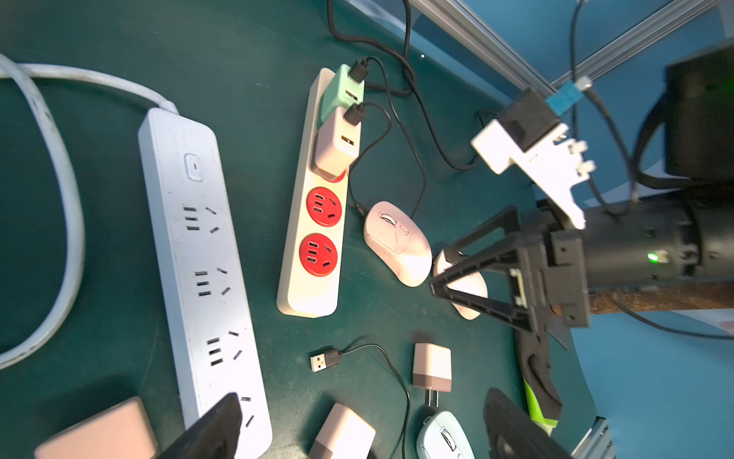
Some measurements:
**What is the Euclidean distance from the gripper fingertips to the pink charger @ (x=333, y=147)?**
Close to 16.7 centimeters.

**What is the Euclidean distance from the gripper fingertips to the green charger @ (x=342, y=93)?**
Close to 20.7 centimeters.

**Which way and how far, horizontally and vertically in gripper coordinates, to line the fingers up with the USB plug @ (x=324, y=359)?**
To line the gripper up with the USB plug @ (x=324, y=359) in its own frame, it should move 3.4 centimeters to the left and 10.0 centimeters down.

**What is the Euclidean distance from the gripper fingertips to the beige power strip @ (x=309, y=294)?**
Close to 12.4 centimeters.

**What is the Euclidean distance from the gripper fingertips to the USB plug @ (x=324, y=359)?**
Close to 14.7 centimeters.

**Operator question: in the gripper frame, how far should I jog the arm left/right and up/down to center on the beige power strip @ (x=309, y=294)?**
Move the gripper 4.3 centimeters to the left and 3.9 centimeters down.

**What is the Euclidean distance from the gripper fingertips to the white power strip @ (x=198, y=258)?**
Close to 13.7 centimeters.

